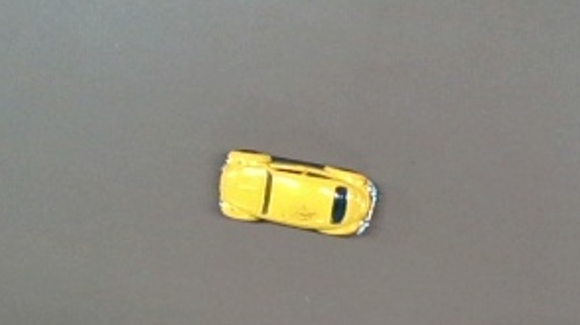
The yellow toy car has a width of 4.3 cm.
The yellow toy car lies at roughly 51.8 cm from the camera.
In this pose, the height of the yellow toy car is 3.8 cm.
